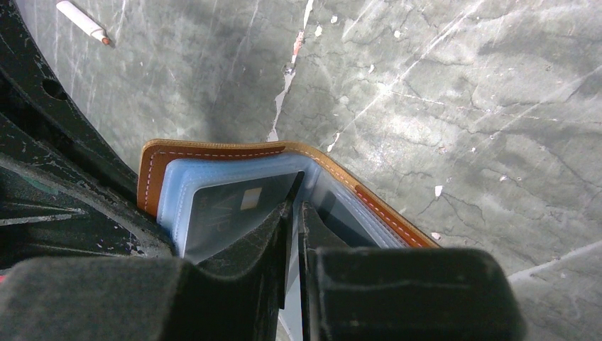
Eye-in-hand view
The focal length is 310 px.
Is 0.02 meters more than the distance from the fingertips to the black VIP credit card at column 233, row 206? Answer: no
